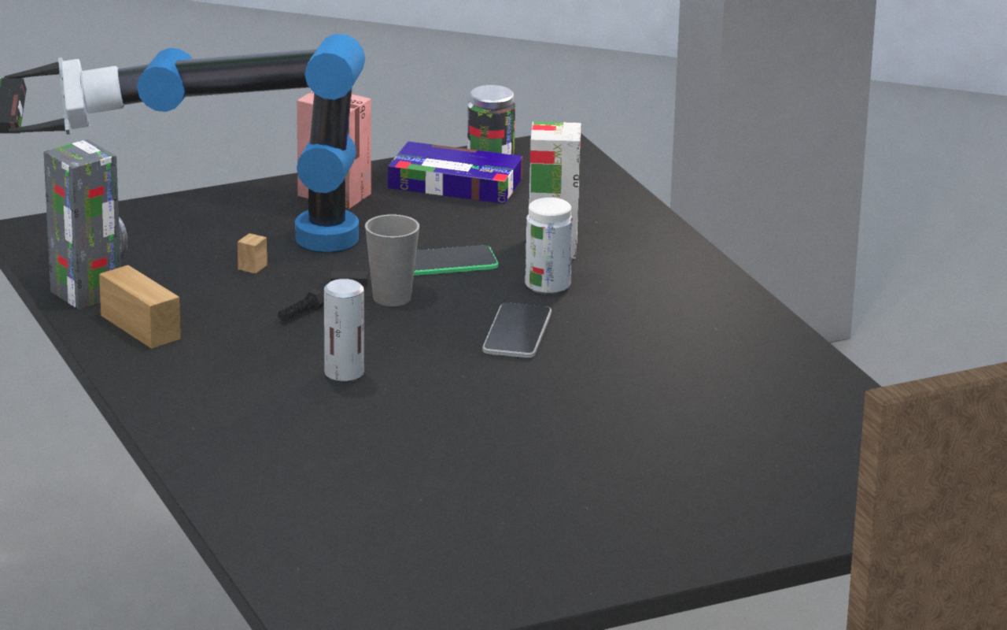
how far apart the phone located at 517,330 and point 234,469
Round it.
0.5 m.

From the camera, how far is the jar located at 492,120? Round it.
4.8 m.

What distance separates the phone located at 517,330 from the camera? Round it.
4.3 m.

Report the depth value at the block located at 252,253. Round it.
4.5 m.

What's the depth of the box located at 81,220 in this frame? Round it.
4.3 m.

I'd like the distance from the camera to point 966,364. Round it.
6.1 m.

Is point 129,187 less than 10 m away from where the picture was taken? Yes or no?
Yes.

